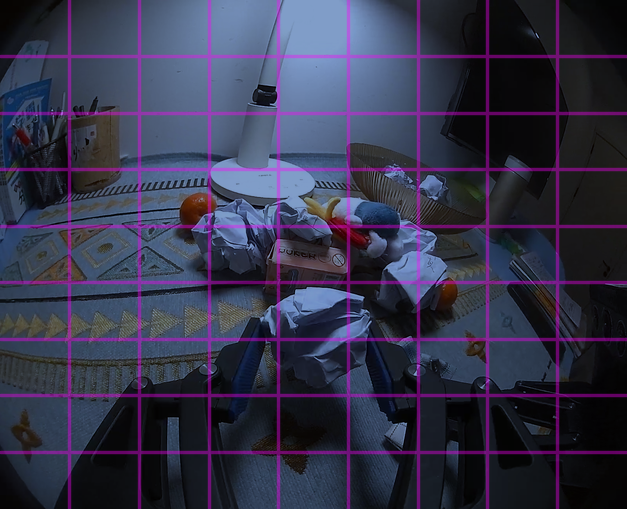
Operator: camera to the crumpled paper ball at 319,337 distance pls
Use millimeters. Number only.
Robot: 100
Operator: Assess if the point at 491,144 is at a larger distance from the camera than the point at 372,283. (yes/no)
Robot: Yes
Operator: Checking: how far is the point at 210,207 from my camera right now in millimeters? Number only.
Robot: 215
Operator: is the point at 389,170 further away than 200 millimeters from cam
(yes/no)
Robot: Yes
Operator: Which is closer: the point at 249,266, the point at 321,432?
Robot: point at 321,432
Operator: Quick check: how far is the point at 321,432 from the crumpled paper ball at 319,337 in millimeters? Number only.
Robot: 72
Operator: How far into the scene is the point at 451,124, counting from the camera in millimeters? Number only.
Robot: 369
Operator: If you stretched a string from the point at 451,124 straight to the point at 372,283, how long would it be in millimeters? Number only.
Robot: 399
